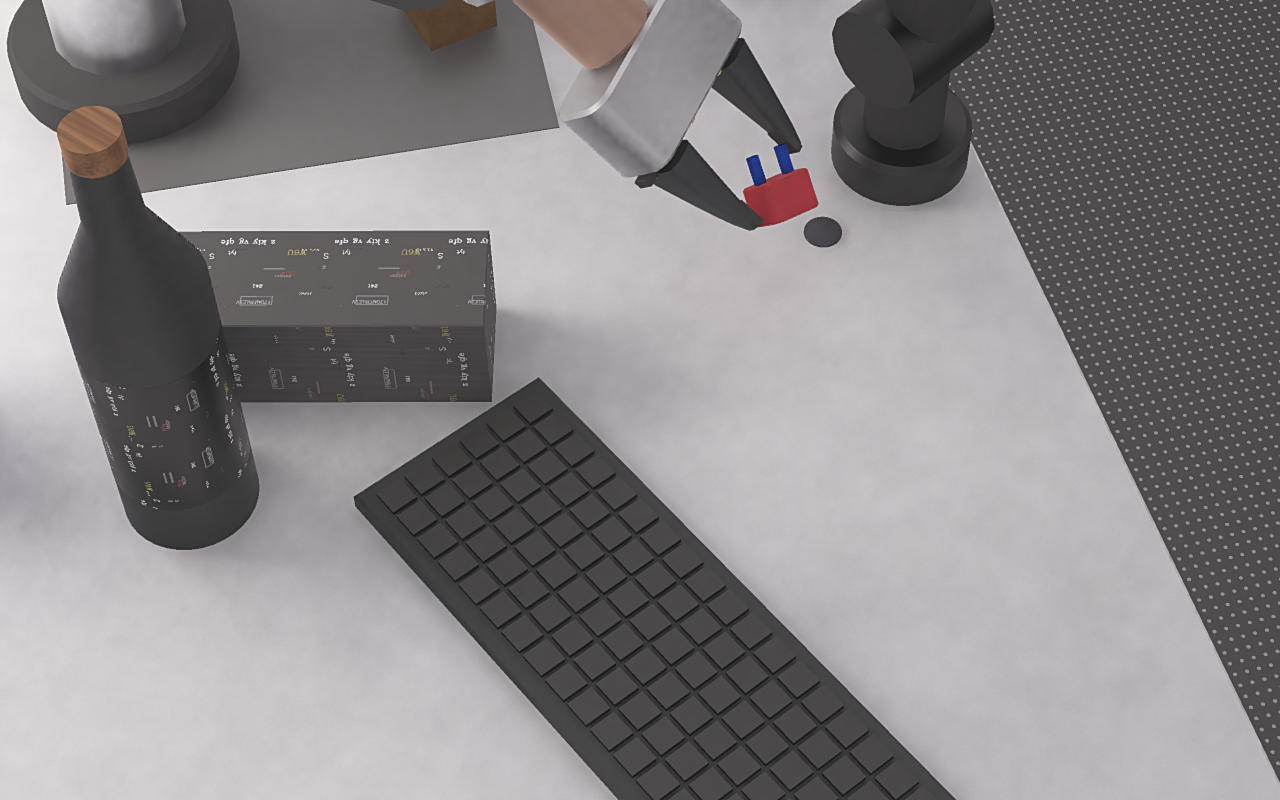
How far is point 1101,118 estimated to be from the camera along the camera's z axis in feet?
8.981

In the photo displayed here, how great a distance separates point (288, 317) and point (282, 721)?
225mm

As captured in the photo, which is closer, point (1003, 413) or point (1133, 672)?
point (1133, 672)

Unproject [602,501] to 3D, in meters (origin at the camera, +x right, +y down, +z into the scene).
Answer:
(-0.021, 0.056, 1.359)

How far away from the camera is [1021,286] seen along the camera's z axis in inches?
57.63

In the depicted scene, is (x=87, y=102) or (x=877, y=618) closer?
(x=877, y=618)

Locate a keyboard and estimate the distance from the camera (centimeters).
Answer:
[626, 620], 131.4 centimeters

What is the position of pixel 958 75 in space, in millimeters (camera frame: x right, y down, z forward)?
(360, -366, 2778)

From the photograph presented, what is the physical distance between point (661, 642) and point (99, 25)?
0.525m

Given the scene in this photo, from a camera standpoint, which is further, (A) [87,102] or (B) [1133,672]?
(A) [87,102]

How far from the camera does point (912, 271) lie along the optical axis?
4.828 ft

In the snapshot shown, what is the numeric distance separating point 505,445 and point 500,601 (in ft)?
0.342

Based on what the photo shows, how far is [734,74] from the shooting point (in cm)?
137.1

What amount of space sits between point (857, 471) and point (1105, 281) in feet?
4.198

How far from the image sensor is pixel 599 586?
1.323 metres

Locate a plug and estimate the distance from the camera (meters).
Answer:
(779, 190), 1.387 meters

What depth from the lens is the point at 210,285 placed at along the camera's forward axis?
1236mm

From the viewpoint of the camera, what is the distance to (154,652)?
132.2 cm

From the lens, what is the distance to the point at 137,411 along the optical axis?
1.255 m
